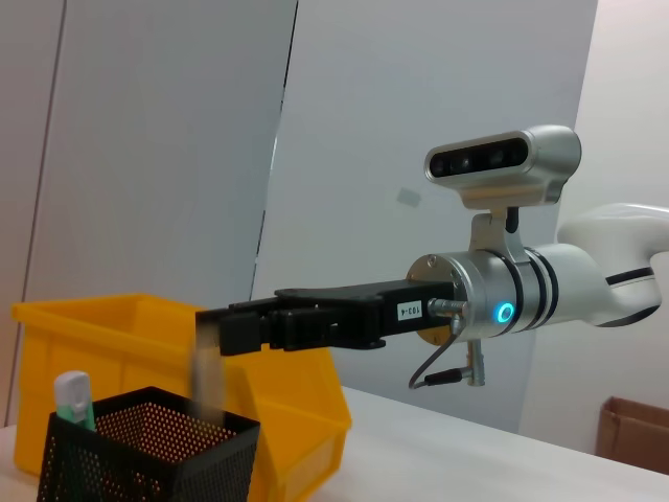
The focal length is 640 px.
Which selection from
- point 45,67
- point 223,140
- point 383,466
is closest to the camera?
point 45,67

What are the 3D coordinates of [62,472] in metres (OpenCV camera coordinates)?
(-0.116, 0.096, 0.282)

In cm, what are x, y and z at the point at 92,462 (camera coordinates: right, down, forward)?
(-10.1, 9.0, 27.7)

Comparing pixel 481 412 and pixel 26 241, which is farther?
pixel 481 412

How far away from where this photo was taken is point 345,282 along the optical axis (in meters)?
0.90

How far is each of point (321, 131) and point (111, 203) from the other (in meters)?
0.37

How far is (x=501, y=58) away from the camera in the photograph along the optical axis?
0.86 m

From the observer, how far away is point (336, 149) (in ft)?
2.93

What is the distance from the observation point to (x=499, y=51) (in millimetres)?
861

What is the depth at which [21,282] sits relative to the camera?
1.710 ft

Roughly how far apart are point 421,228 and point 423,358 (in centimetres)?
18.1

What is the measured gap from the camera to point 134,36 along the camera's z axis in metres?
0.60

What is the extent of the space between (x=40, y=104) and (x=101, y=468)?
34.1 centimetres

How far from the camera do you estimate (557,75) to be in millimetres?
853

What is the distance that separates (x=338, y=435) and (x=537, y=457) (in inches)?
12.28

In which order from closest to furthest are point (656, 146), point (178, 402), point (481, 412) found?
point (178, 402) < point (481, 412) < point (656, 146)

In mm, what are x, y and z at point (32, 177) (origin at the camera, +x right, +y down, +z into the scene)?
(-235, -61, 513)

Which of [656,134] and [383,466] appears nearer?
[383,466]

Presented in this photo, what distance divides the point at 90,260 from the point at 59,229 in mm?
51

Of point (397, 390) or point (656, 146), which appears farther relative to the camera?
point (656, 146)

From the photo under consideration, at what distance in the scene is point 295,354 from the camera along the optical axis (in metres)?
0.51

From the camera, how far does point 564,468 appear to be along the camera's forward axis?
0.67m

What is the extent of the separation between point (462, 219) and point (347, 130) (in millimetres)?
202
